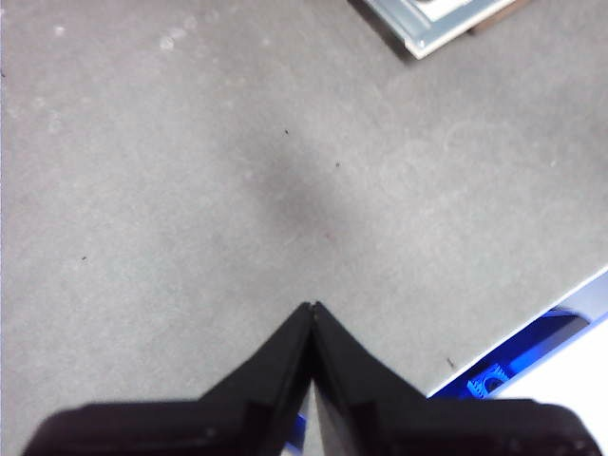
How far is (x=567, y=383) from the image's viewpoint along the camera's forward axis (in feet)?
1.10

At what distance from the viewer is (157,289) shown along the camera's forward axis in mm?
380

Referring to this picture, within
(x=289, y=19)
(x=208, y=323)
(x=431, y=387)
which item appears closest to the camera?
(x=431, y=387)

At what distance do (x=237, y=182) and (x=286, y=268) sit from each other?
0.10m

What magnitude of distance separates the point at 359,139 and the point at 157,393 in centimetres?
28.0

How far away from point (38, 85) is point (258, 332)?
0.36m

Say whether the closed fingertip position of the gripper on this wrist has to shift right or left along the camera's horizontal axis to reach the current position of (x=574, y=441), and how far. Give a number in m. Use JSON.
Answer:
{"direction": "right", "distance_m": 0.031}

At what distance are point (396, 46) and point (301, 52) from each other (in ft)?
0.31

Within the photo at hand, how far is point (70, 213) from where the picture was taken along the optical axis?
411 millimetres

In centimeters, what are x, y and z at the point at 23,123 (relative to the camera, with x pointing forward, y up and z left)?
(44.7, 10.8, 29.7)

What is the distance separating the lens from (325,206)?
1.261 feet

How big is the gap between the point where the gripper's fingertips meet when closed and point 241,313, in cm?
25.3

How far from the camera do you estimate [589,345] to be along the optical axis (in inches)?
13.43

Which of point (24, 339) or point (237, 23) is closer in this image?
point (24, 339)

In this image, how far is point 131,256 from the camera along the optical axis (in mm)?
391

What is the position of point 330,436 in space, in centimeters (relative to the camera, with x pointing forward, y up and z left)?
(9.7, -4.7, -0.4)

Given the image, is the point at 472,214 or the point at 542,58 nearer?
the point at 472,214

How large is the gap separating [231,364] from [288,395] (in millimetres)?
285

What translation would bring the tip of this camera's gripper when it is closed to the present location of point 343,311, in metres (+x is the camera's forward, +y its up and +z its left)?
(0.233, -0.038, -0.026)

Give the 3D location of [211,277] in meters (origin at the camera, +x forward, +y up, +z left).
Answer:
(0.377, -0.043, 0.087)

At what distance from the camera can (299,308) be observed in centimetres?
12.5

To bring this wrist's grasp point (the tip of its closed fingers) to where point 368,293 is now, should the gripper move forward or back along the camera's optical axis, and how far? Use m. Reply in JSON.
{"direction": "forward", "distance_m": 0.235}

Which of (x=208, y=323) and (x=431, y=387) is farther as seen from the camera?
(x=208, y=323)

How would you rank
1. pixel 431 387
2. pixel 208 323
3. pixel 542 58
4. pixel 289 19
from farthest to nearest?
1. pixel 289 19
2. pixel 542 58
3. pixel 208 323
4. pixel 431 387

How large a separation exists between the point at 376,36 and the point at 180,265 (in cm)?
29.2

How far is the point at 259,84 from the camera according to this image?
1.409 ft

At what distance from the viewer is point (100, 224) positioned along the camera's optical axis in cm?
40.4
